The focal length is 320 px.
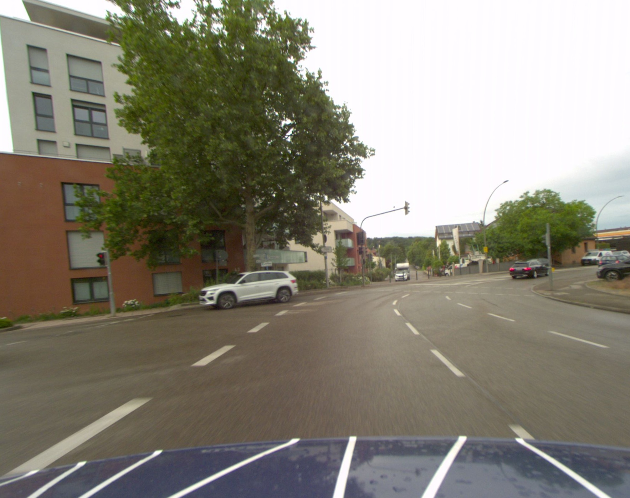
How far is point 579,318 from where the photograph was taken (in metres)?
8.58

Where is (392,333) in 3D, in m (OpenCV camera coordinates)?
(2.05, 2.17, 8.05)

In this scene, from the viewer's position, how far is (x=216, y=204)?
22190 millimetres

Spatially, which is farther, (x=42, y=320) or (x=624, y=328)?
(x=42, y=320)

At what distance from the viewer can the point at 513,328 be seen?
7.73 meters

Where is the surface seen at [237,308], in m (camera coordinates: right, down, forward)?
(-3.66, 2.92, 16.27)

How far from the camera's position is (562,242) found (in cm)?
3866

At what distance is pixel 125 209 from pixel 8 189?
8.52m

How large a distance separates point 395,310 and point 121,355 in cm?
878

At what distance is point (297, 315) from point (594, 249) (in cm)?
4977

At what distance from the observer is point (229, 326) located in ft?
34.3

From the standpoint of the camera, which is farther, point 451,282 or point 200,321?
point 451,282

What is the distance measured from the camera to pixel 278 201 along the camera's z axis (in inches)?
760

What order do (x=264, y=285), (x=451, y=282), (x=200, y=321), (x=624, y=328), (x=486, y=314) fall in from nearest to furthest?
(x=624, y=328) → (x=486, y=314) → (x=200, y=321) → (x=264, y=285) → (x=451, y=282)

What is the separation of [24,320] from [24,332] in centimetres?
682

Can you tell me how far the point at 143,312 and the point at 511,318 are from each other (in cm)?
1847

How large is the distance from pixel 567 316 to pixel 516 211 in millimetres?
38147

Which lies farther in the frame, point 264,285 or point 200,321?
point 264,285

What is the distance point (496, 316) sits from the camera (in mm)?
9633

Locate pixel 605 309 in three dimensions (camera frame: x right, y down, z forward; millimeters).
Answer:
(9524, 1931, 9407)

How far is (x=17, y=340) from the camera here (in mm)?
11486

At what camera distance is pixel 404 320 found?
32.5 ft

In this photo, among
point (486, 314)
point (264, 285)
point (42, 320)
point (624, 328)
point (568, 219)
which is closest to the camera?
point (624, 328)
